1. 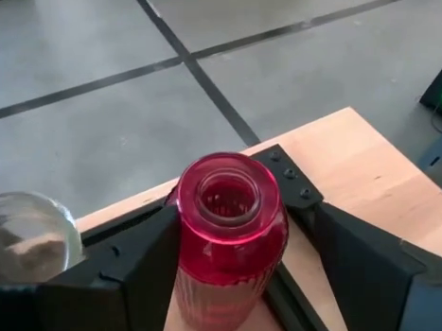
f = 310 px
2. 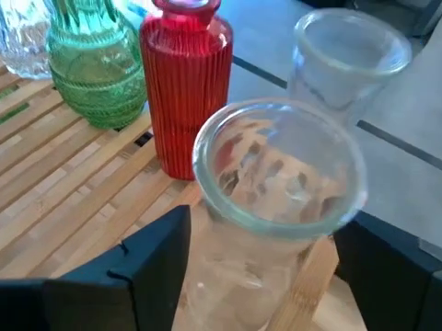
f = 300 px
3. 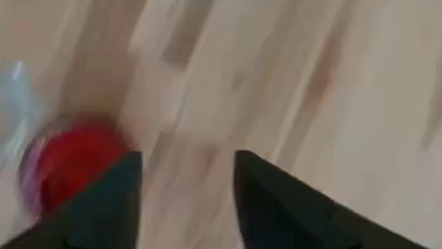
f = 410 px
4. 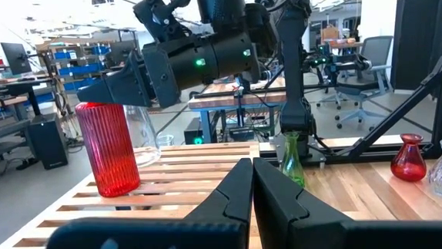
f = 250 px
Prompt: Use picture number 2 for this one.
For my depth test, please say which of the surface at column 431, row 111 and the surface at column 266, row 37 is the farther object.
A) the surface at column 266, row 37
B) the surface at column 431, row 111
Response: A

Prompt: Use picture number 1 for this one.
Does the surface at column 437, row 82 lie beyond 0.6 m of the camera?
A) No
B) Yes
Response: B

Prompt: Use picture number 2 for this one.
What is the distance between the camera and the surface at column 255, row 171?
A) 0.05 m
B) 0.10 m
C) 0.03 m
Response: B

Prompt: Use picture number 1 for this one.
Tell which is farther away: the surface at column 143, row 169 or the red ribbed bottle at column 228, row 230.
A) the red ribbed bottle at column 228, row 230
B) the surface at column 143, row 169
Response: B

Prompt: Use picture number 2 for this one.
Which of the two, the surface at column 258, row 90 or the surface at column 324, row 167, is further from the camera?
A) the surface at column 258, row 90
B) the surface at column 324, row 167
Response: A

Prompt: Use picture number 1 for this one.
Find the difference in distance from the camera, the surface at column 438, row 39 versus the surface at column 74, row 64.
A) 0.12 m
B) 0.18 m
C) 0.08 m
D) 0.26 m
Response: D

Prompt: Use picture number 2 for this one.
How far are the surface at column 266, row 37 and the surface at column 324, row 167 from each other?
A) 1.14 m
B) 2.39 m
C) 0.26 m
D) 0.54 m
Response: B

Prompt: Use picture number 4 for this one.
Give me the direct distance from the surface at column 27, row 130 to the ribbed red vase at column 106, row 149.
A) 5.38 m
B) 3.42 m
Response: B

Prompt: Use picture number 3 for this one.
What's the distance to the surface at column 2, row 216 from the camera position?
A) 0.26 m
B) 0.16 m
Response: A

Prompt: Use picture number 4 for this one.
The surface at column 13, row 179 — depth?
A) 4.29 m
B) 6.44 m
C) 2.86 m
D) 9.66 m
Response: C

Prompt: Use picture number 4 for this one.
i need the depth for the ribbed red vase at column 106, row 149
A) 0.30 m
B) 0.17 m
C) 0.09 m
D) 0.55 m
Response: A

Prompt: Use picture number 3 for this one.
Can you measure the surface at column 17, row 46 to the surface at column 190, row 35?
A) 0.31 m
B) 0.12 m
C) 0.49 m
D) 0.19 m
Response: B

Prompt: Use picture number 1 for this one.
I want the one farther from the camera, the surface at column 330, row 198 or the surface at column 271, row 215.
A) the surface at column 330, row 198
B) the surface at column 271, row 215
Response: A

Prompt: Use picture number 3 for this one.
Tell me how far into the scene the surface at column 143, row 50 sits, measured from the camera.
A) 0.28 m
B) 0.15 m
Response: A

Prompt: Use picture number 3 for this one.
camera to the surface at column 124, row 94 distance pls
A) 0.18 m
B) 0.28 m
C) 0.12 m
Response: B

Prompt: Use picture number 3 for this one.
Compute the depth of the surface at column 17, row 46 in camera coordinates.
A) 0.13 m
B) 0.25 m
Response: B

